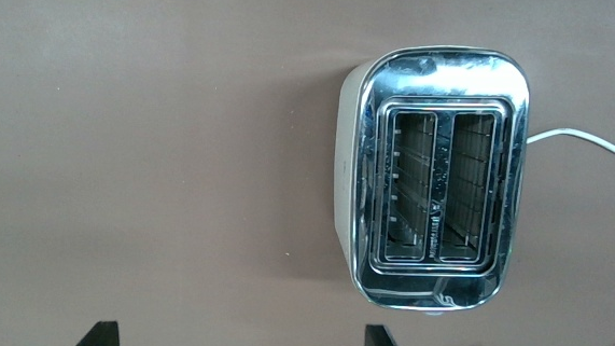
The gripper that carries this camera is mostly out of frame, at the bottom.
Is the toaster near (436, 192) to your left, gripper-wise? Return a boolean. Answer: false
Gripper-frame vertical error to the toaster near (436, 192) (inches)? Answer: up by 1.0
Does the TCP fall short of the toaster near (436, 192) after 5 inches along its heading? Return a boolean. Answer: true
